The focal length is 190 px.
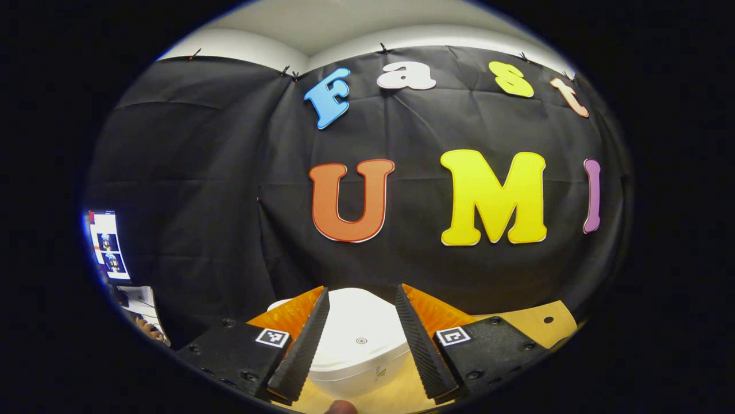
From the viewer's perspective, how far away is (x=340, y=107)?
63.3cm

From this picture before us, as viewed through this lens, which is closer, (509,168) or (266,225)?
(509,168)

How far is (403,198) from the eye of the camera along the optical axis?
1.827 ft

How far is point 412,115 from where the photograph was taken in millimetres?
533

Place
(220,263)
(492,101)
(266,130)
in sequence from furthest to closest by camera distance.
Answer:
(266,130)
(220,263)
(492,101)

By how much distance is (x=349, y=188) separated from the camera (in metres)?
0.624

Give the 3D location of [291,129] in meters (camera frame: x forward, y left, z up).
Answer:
(0.712, 0.342, 0.433)

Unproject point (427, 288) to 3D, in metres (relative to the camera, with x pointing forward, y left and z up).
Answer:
(0.540, -0.202, -0.286)

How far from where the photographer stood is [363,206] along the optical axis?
1.993 feet

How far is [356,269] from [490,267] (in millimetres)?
457

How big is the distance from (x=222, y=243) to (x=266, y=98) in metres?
0.826

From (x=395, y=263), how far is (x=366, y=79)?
32.78 inches

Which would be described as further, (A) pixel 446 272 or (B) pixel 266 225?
(B) pixel 266 225

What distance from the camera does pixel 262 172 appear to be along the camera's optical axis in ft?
2.354

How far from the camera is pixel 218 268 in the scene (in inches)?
22.22

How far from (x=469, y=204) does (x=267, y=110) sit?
0.997 metres

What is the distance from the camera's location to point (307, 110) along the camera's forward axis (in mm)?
700

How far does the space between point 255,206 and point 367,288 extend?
61.3cm

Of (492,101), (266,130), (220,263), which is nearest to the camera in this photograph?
(492,101)

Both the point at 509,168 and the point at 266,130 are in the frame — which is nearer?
the point at 509,168

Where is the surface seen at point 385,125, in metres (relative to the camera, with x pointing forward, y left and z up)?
(0.571, -0.066, 0.342)

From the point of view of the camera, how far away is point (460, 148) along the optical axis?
0.481m

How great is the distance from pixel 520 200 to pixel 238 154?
1077 mm
